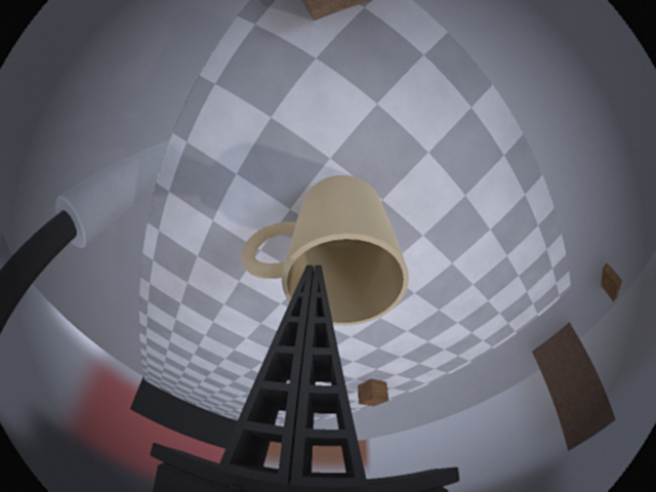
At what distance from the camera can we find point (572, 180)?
687 millimetres

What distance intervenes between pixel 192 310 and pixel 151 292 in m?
0.075

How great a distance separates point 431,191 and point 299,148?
0.115 meters

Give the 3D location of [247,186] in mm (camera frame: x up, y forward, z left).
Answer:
(51, 184, 68)

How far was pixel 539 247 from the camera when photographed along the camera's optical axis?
21.0 cm

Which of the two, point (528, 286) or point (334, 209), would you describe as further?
point (528, 286)

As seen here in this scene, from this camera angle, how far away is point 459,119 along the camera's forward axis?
14.4 cm

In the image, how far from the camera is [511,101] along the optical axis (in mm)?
561

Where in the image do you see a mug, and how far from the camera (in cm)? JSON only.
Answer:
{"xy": [344, 262], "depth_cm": 19.4}

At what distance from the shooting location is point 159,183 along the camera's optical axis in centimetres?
18.0

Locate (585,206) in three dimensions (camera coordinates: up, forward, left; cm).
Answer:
(23.8, 74.9, -155.3)

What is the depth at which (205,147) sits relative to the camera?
0.163m

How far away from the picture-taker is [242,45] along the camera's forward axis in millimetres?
117

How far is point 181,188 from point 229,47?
132 millimetres

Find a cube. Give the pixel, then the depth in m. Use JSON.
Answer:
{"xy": [372, 393], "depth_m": 0.367}

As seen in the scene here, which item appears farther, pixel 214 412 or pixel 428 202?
pixel 214 412

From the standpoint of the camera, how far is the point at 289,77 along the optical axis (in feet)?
0.440

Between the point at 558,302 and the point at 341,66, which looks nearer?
the point at 341,66

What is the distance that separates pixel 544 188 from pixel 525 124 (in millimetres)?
827
